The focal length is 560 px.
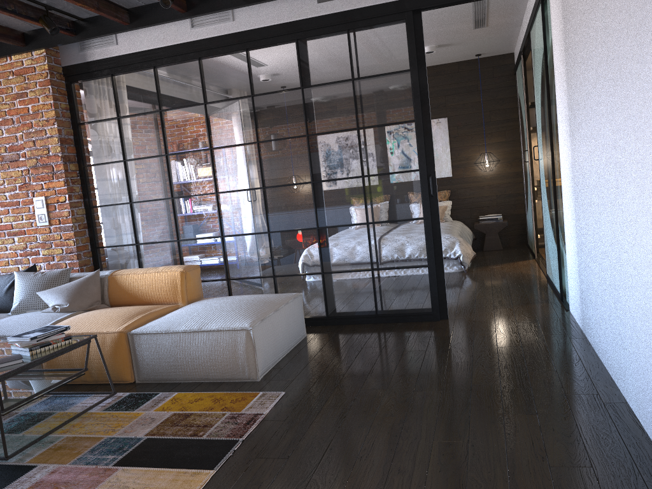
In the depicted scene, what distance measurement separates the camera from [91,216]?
5.17 meters

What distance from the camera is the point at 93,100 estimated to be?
5.01 m

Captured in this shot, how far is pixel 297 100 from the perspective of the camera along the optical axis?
4.52 metres

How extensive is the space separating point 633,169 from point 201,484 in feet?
6.92

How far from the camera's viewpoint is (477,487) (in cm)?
204

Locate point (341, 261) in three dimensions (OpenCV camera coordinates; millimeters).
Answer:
(127, 108, 4602)

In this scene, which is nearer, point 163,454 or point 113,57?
point 163,454

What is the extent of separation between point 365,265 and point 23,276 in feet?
9.14

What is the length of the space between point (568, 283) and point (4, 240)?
16.1ft

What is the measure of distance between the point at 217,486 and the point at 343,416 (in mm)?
763

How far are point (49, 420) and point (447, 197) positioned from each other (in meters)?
6.43

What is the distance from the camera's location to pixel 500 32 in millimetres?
6668

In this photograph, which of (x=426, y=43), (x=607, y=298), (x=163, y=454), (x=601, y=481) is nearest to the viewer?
(x=601, y=481)

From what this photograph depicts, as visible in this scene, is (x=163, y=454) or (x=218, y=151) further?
(x=218, y=151)

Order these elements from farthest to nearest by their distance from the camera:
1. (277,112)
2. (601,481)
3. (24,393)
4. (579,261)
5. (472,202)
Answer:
(472,202), (277,112), (579,261), (24,393), (601,481)

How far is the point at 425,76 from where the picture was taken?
14.0 ft

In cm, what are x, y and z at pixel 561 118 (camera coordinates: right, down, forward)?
(165, -91, 395)

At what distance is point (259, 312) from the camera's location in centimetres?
375

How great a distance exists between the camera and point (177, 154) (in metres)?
4.86

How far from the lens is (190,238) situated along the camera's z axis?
16.2ft

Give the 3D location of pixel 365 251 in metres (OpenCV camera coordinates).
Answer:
(0.32, 0.02, 4.54)

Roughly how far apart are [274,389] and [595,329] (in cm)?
190
